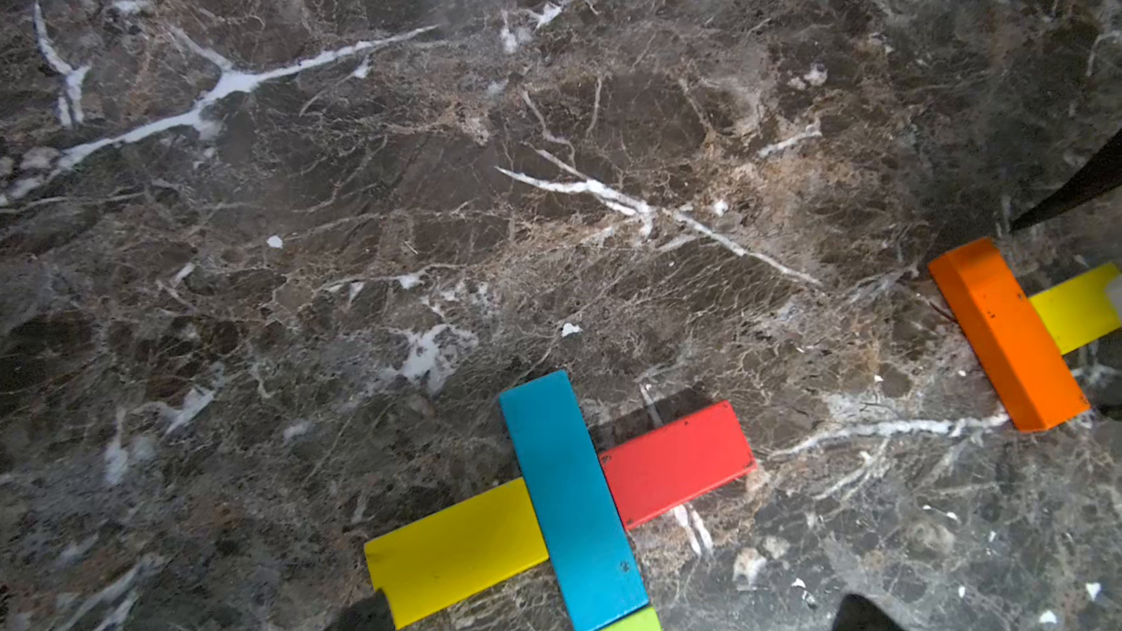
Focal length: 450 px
The red block @ (692, 454): how long? [centimeters] Number only.
Answer: 5.9
Which object, the orange block @ (1004, 329) or the red block @ (692, 454), has more distance to the camera?
Answer: orange block
camera to the yellow block @ (455, 552) distance pls
[centimeters] Number only.
Answer: 16.4
Estimate, in the real 3D scene, the distance from the yellow block @ (455, 552) to the orange block @ (1004, 329). [centimeters] Number only.
Answer: 26.5
